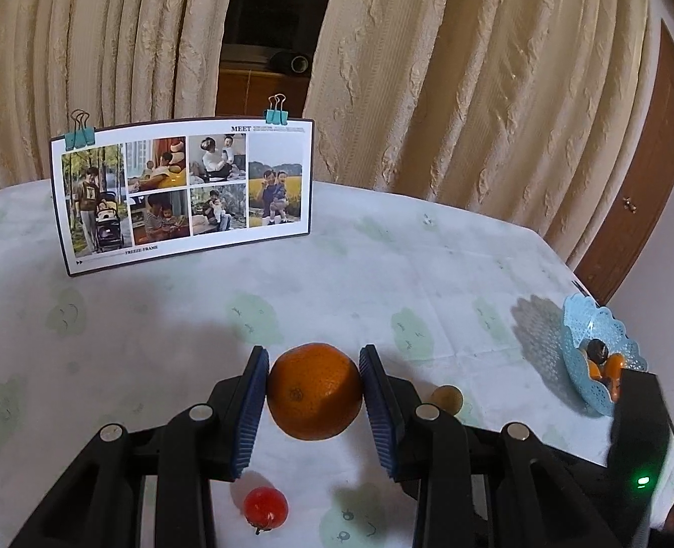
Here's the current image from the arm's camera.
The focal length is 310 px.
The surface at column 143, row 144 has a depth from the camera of 0.235 m.
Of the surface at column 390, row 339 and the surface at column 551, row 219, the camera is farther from the surface at column 551, row 219.
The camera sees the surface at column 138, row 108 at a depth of 0.415 m.
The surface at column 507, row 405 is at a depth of 0.250 m.
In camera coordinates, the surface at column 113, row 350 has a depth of 0.195 m.
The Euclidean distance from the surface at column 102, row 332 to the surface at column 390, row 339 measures 0.263 m.
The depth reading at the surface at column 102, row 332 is 0.203 m.
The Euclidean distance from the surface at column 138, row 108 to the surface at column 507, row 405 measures 0.696 m.
